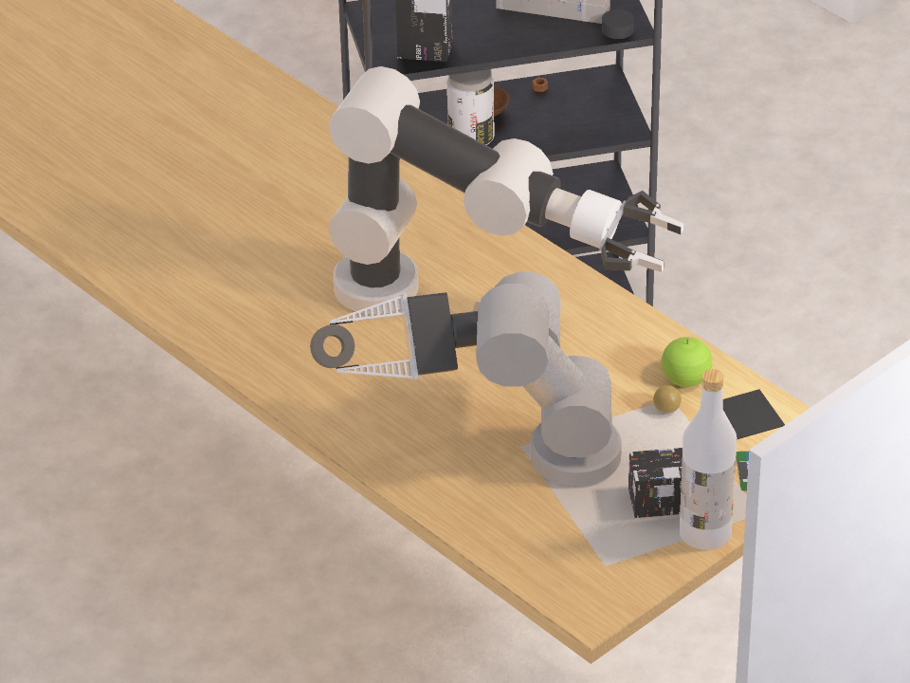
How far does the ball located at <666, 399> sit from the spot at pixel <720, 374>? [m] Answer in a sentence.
In the real scene, the spot at pixel <720, 374> and the ball located at <666, 399> are separated by 0.37 m, point to point.
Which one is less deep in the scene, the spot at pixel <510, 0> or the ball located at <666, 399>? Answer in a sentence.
Comparing the spot at pixel <510, 0> with the ball located at <666, 399>, the nearer to the camera is the ball located at <666, 399>.
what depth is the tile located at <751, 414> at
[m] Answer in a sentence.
From the lens, the tile located at <751, 414> is about 4.87 m away.
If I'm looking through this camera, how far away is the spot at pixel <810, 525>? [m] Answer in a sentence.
The spot at pixel <810, 525> lies at roughly 4.14 m from the camera.
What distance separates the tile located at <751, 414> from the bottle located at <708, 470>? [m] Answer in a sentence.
A string stretched from the tile located at <751, 414> to the bottle located at <708, 470> would measure 0.34 m.
